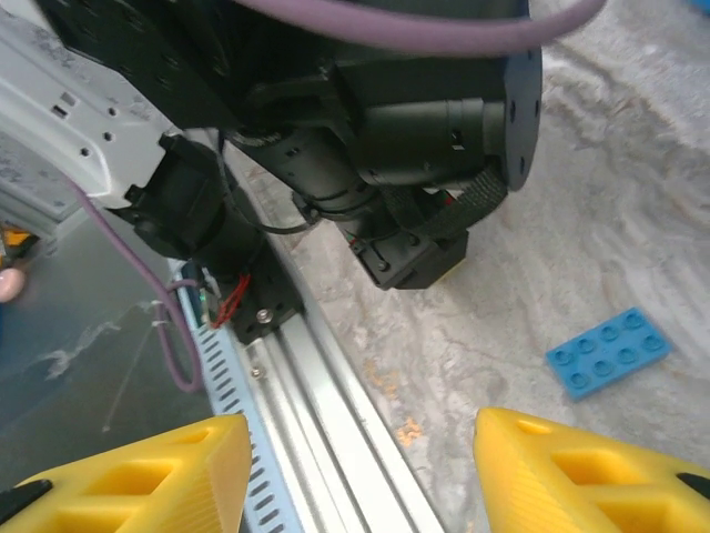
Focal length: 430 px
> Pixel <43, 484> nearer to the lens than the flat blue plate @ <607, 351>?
Yep
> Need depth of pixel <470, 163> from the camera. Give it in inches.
Looks like 5.6 in.
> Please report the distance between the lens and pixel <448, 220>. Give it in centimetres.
17.4 cm from the camera.
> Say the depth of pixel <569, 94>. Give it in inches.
The depth is 15.0 in.
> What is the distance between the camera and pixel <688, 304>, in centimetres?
It's about 27.4 cm away.
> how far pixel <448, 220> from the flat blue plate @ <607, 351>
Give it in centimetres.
The distance is about 16.4 cm.
